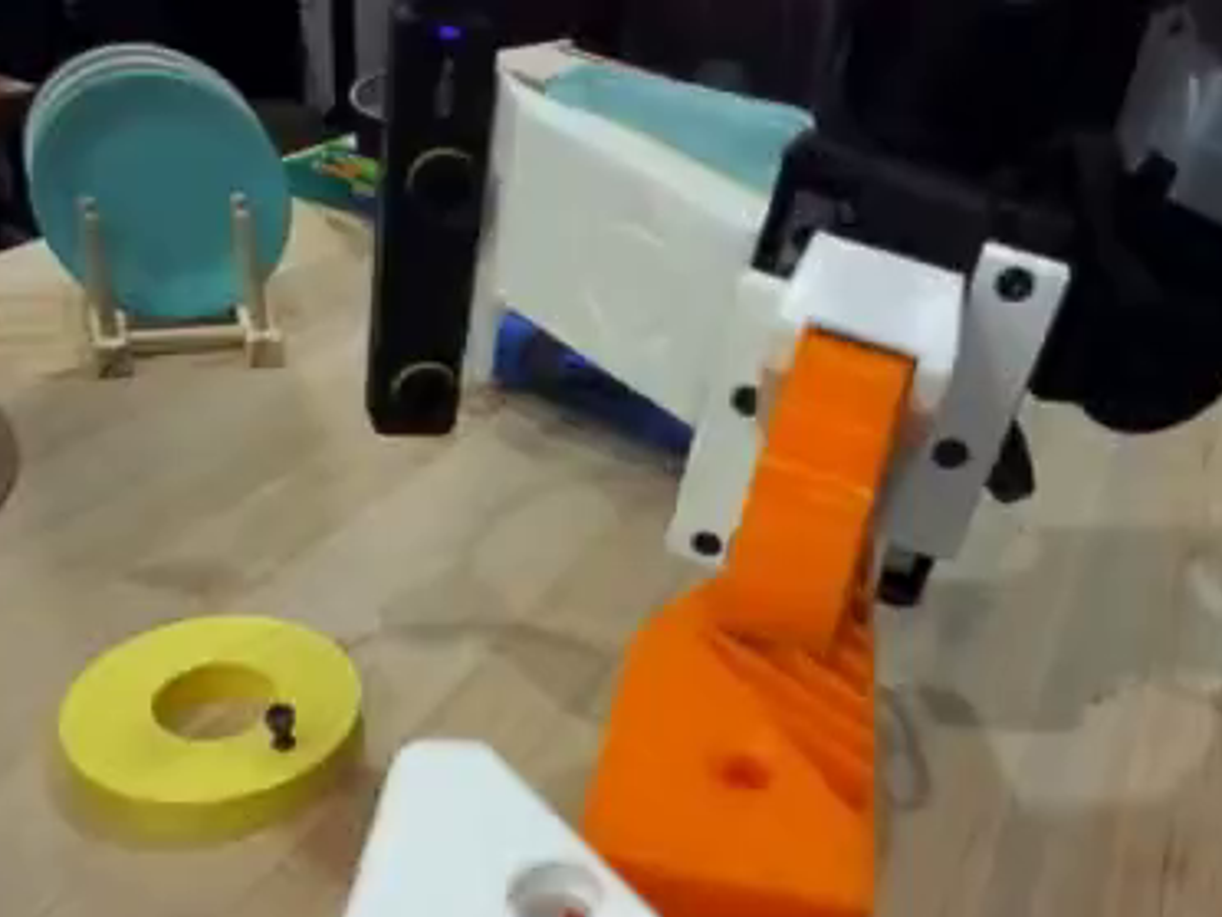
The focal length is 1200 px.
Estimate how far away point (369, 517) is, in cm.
50.0
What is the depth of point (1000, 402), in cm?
25.7
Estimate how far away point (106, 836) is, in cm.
35.0
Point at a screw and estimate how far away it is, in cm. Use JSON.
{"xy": [280, 721], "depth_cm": 36.1}
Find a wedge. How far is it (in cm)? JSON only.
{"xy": [750, 741], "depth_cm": 16.8}
